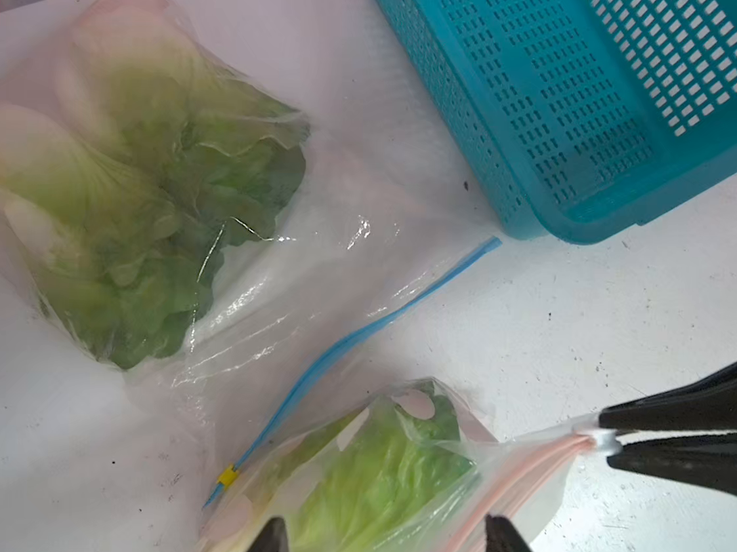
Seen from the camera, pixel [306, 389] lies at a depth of 328 mm.
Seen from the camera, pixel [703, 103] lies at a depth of 384 mm.
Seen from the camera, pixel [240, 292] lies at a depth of 343 mm.
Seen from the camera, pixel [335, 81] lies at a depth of 405 mm.
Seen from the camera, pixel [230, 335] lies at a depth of 333 mm.
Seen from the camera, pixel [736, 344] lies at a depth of 374 mm.
